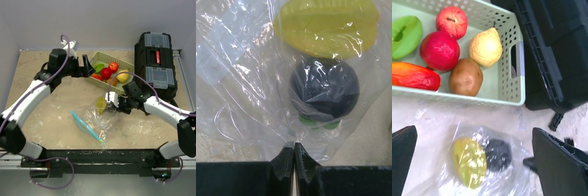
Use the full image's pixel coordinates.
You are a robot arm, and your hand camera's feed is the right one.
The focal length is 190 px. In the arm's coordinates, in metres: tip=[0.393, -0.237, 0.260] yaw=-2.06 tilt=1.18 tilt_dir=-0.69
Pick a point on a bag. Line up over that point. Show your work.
Bag: at (488, 187)
Where the gripper would land: (419, 145)
Gap right in the picture ≈ 0.149 m
Gap up in the picture ≈ -0.082 m
Picture right, in the arm's axes = (cos(yaw), sin(yaw)) = (cos(-2.06), sin(-2.06)) = (-0.470, -0.883)
Picture up, in the arm's axes = (-sin(yaw), cos(yaw)) = (0.883, -0.470)
Move = gap right × picture right + gap up × picture up = 0.149 × (-0.470, -0.883) + (-0.082) × (0.883, -0.470) = (-0.142, -0.093) m
New position = tip + move = (0.393, -0.237) + (-0.142, -0.093) = (0.251, -0.330) m
Length of the move = √((-0.142)² + (-0.093)²) = 0.170 m
Lined up before the move (within 0.02 m)? 0.170 ≥ 0.02, so no
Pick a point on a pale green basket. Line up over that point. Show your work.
Pale green basket: at (510, 86)
Where the gripper would land: (419, 145)
Gap right in the picture ≈ 0.172 m
Gap up in the picture ≈ 0.128 m
Picture right, in the arm's axes = (cos(yaw), sin(yaw)) = (cos(-2.06), sin(-2.06)) = (-0.470, -0.883)
Picture up, in the arm's axes = (-sin(yaw), cos(yaw)) = (0.883, -0.470)
Move = gap right × picture right + gap up × picture up = 0.172 × (-0.470, -0.883) + 0.128 × (0.883, -0.470) = (0.032, -0.212) m
New position = tip + move = (0.393, -0.237) + (0.032, -0.212) = (0.425, -0.449) m
Length of the move = √(0.032² + (-0.212)²) = 0.214 m
Lined up before the move (within 0.02 m)? 0.214 ≥ 0.02, so no
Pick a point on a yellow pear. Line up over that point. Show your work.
Yellow pear: at (486, 47)
Where the gripper would land: (419, 145)
Gap right in the picture ≈ 0.101 m
Gap up in the picture ≈ 0.195 m
Picture right, in the arm's axes = (cos(yaw), sin(yaw)) = (cos(-2.06), sin(-2.06)) = (-0.470, -0.883)
Picture up, in the arm's axes = (-sin(yaw), cos(yaw)) = (0.883, -0.470)
Move = gap right × picture right + gap up × picture up = 0.101 × (-0.470, -0.883) + 0.195 × (0.883, -0.470) = (0.125, -0.181) m
New position = tip + move = (0.393, -0.237) + (0.125, -0.181) = (0.518, -0.418) m
Length of the move = √(0.125² + (-0.181)²) = 0.220 m
Lined up before the move (within 0.02 m)? 0.220 ≥ 0.02, so no
